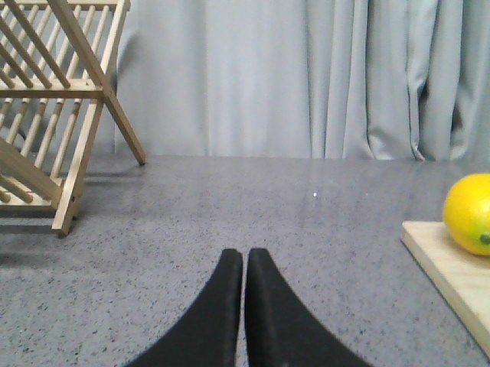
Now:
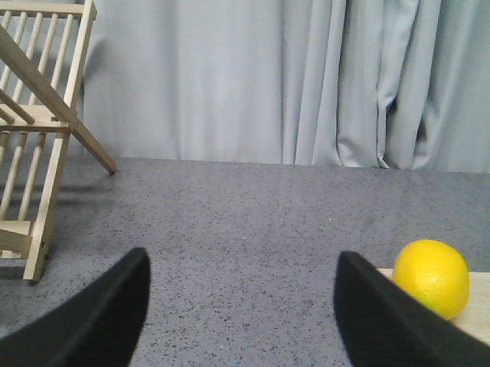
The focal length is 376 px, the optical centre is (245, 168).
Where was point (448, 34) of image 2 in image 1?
[474, 18]
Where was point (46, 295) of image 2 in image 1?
[73, 245]
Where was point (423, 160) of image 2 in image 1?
[460, 150]
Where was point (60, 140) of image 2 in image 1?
[94, 105]
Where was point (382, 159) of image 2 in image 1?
[417, 149]
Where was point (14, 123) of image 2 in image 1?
[51, 88]
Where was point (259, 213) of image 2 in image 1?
[291, 190]
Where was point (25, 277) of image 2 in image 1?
[54, 226]
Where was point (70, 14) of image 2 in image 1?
[105, 6]
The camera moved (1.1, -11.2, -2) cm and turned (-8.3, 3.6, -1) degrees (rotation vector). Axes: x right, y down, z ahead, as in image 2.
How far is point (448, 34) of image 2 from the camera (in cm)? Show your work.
Match in image 1: (474, 18)
Lens distortion: small
With the camera's turn undone = (474, 18) rotated by (8.3, -3.6, 1) degrees = (460, -38)
Shift in y = -38 - 34 = -72 px
Pixels from centre = -38 - 168 = -206 px
Depth = (focal length × move down - pixels from centre × move ahead) / shift = (376 × (-11.2) - (-206) × (-2)) / (-72) = (-4211.2 - 412) / (-72) = -4623.2 / (-72) = 64.2 cm
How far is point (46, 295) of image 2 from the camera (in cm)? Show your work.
Match in image 1: (73, 245)
Lens distortion: small
With the camera's turn undone = (73, 245) rotated by (8.3, -3.6, 1) degrees = (46, 188)
Shift in y = 188 - 295 = -107 px
Pixels from centre = 188 - 168 = 20 px
Depth = (focal length × move down - pixels from centre × move ahead) / shift = (376 × (-11.2) - 20 × (-2)) / (-107) = (-4211.2 - (-40)) / (-107) = -4171.2 / (-107) = 39.0 cm
